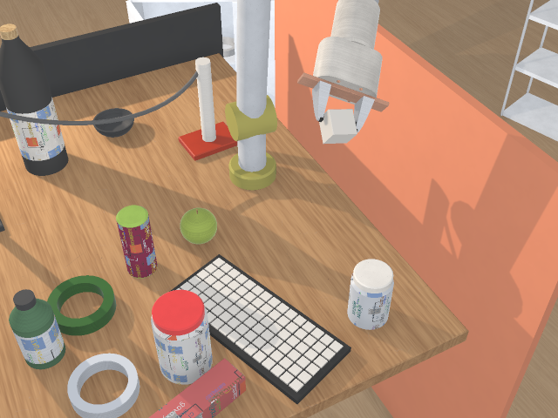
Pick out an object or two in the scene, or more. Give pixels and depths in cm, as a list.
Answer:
- bowl (113, 127): 154.0 cm
- bottle (36, 331): 102.5 cm

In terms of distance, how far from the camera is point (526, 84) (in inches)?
126.87

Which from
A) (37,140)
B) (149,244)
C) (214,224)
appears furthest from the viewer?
(37,140)

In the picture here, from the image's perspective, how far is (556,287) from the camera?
1.181 meters

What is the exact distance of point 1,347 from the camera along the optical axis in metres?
1.116

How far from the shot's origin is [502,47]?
3469mm

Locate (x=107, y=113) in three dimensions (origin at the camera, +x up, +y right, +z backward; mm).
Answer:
(213, -381, -1546)

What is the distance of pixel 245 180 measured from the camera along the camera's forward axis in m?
1.374

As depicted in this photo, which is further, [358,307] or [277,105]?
[277,105]

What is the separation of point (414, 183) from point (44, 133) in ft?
2.491

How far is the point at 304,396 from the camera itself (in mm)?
1048

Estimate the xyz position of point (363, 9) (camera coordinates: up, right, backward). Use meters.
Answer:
(0.282, 0.119, -0.979)

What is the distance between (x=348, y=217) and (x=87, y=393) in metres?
0.574

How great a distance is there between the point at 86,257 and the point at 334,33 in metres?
0.611

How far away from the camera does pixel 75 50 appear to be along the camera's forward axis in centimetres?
158.8

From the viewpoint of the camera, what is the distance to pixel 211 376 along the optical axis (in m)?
1.031

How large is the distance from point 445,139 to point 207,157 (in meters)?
0.490

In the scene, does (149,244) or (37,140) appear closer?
(149,244)
